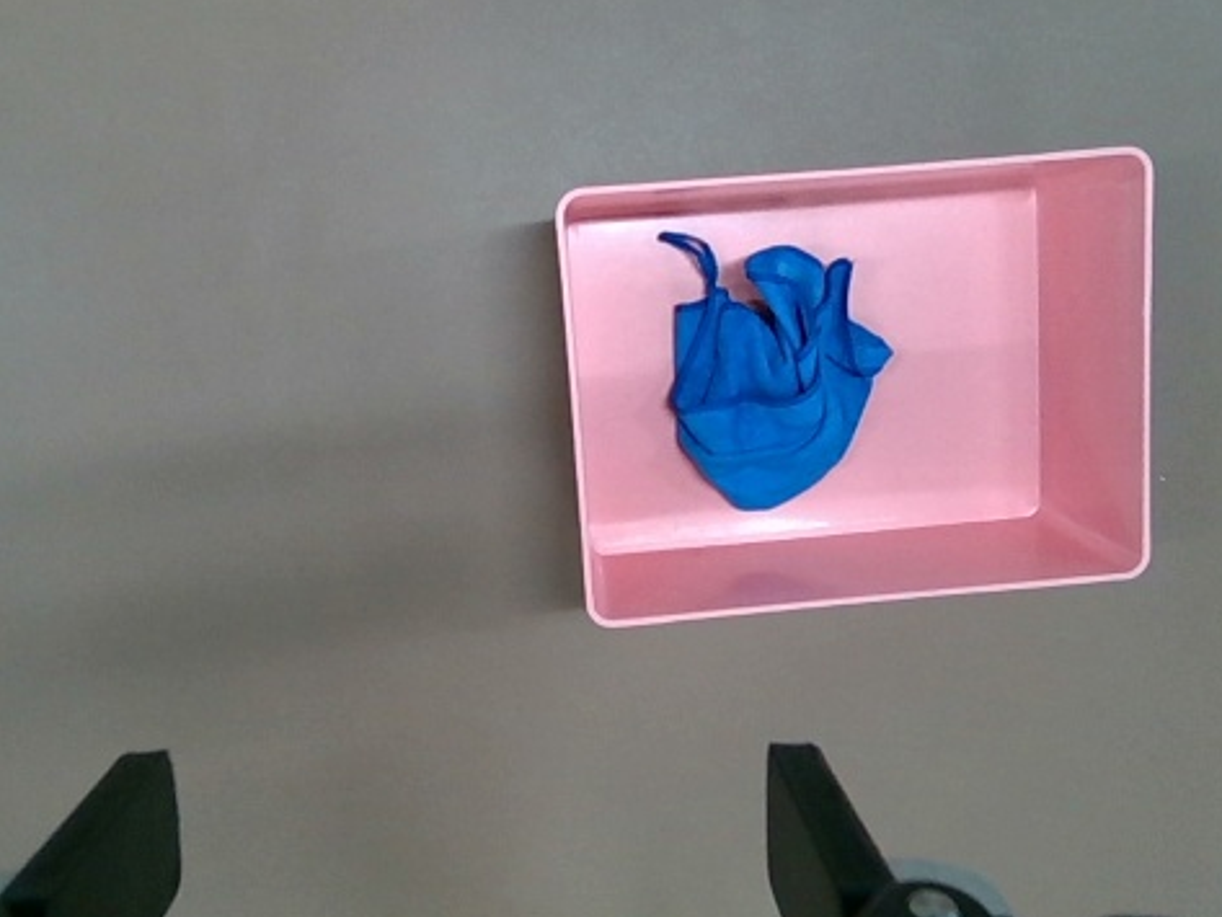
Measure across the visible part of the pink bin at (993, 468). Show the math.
True size ≈ 33.0 cm
Edge pixels: (574, 409), (1148, 366)
Apparent size = √((1148 − 574)² + (409 − 366)²) = 576 px
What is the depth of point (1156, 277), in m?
0.64
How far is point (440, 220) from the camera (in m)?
0.62
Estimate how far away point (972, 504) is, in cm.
65.7
